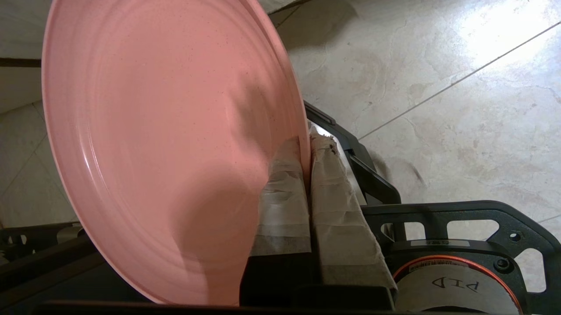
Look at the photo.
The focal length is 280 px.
Looking at the spot at pixel [95, 193] and the spot at pixel [464, 66], the camera sits closer to the spot at pixel [95, 193].
The photo places the plate at [166, 144] at a depth of 20.4 cm.
Between the spot at pixel [519, 245] and the spot at pixel [548, 125], the greater distance from the camera belongs to the spot at pixel [548, 125].
Of the spot at pixel [47, 204] and the spot at pixel [399, 269], nearest the camera position is the spot at pixel [399, 269].
The range from the camera to the spot at pixel [499, 285] is 17.9 cm.
The spot at pixel [464, 66] and the plate at [166, 144] sit about 58.4 cm from each other.
